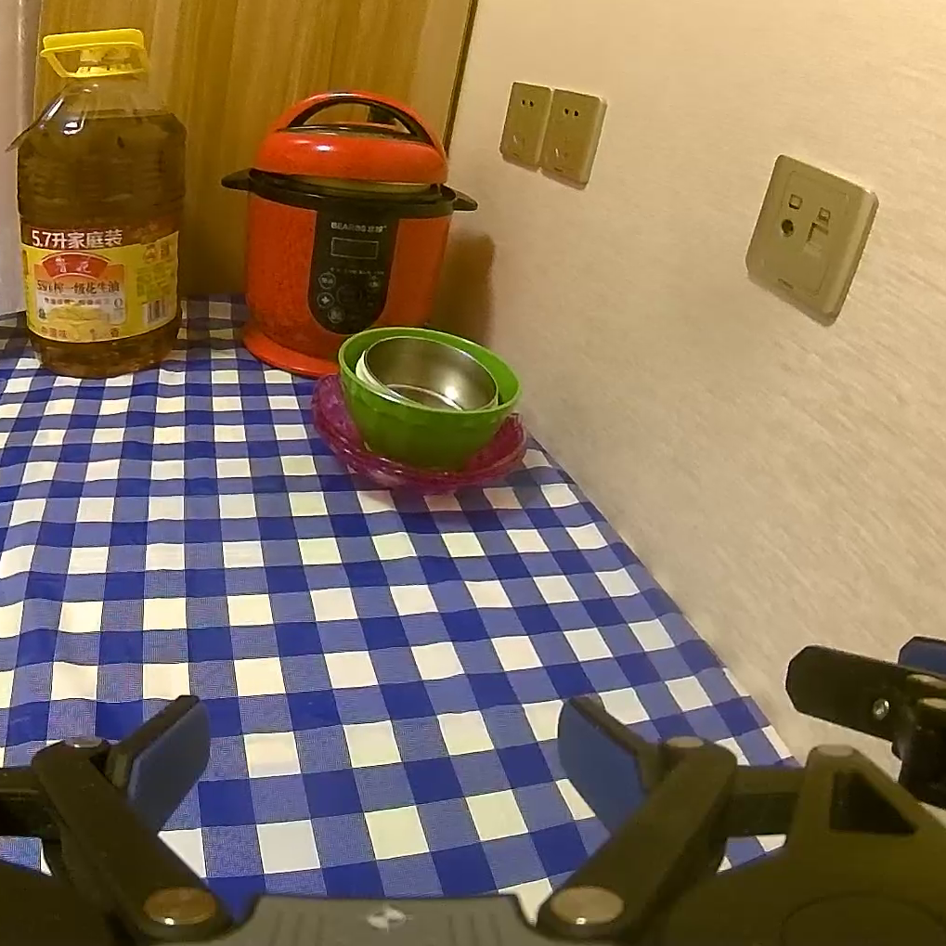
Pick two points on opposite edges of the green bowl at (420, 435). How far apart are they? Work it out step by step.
Actual size ≈ 13.0 cm
Edge pixels: (341, 378), (505, 419)
Size in pixels = √((505 − 341)² + (419 − 378)²) = 169 px
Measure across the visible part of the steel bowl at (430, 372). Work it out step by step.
Actual size ≈ 11.7 cm
Edge pixels: (359, 361), (495, 382)
Size in pixels = √((495 − 359)² + (382 − 361)²) = 138 px
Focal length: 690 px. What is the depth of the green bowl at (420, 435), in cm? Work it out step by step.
Depth = focal length × actual size ÷ size in pixels = 690 × 13.0 ÷ 169 = 53.1 cm
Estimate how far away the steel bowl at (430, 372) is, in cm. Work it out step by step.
Depth = focal length × actual size ÷ size in pixels = 690 × 11.7 ÷ 138 = 58.5 cm
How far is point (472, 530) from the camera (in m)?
0.55
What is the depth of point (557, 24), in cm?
55.1
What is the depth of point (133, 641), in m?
0.41
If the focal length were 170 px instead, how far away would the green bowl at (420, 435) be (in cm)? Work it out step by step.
Depth = focal length × actual size ÷ size in pixels = 170 × 13.0 ÷ 169 = 13.1 cm
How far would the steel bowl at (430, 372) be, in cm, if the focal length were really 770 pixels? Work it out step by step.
Depth = focal length × actual size ÷ size in pixels = 770 × 11.7 ÷ 138 = 65.3 cm
